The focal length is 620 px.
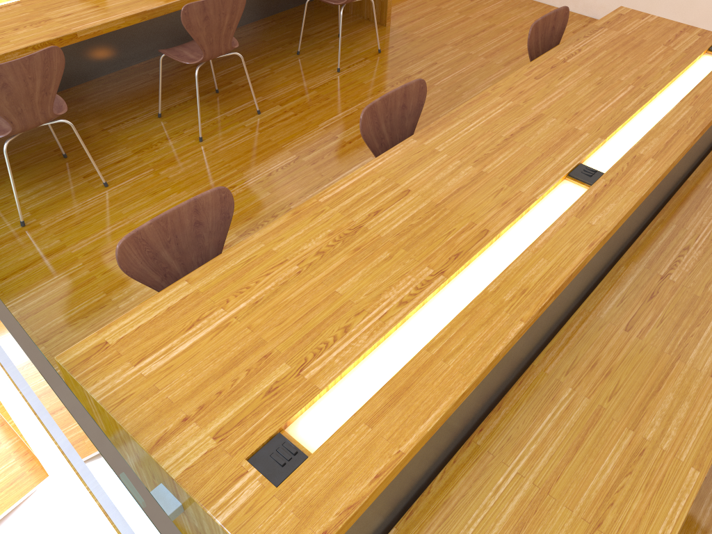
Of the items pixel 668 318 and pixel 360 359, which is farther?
pixel 668 318

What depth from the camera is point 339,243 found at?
1.75m

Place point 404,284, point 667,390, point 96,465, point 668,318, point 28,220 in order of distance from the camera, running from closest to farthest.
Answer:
point 96,465 < point 404,284 < point 667,390 < point 668,318 < point 28,220

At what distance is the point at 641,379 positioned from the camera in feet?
5.99

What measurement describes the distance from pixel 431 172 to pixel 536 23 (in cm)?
123

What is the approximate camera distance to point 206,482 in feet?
3.97

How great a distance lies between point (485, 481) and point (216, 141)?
233 cm

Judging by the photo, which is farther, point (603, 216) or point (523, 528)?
point (603, 216)

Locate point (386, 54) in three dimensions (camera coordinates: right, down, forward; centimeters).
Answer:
(20, -142, 412)

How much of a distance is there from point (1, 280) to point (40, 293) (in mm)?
193

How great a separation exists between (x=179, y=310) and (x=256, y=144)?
186 cm

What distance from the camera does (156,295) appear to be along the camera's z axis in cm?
158

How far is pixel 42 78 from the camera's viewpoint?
246 cm

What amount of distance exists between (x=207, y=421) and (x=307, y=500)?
28cm

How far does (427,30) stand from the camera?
4.43 meters

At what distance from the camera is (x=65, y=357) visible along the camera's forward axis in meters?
1.42

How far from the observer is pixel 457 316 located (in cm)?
156

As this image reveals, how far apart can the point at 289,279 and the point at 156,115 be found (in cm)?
221

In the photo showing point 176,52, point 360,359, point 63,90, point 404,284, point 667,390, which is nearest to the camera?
point 360,359

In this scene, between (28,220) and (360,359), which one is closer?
(360,359)

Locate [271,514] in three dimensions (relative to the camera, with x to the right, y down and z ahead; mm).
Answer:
(-160, 468, 1168)

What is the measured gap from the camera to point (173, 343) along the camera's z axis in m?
1.46

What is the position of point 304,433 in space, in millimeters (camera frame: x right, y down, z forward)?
(-110, 357, 1323)
